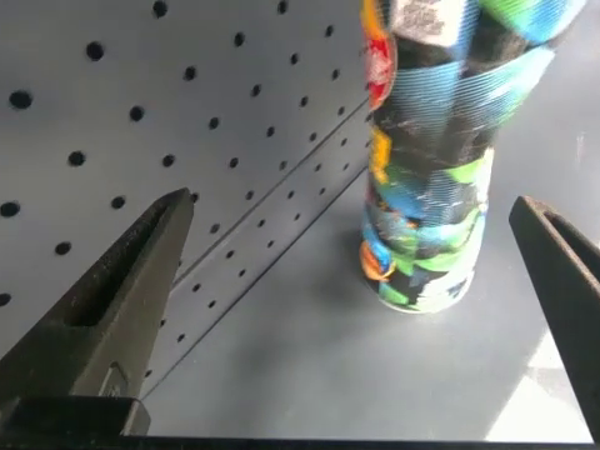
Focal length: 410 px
the spot at pixel (329, 334) depth (from camera): 0.23 m
more remote of the spot at pixel (208, 294) and the pegboard located at (105, 113): The spot at pixel (208, 294)
how much farther the spot at pixel (8, 229) is than the spot at pixel (10, 39): 0.02 m
proximity winner the spot at pixel (473, 91) vs the spot at pixel (218, 29): The spot at pixel (473, 91)
the spot at pixel (395, 295) distance from viewpoint: 0.21 m
